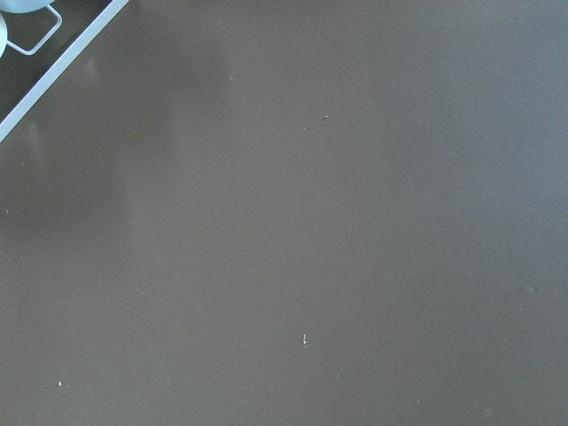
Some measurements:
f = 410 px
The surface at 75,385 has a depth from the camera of 33.8 cm.
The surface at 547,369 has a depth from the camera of 34.5 cm.
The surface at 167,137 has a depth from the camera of 35.5 cm.
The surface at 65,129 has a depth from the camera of 35.4 cm.
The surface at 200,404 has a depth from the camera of 33.8 cm.
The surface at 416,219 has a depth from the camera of 35.3 cm.
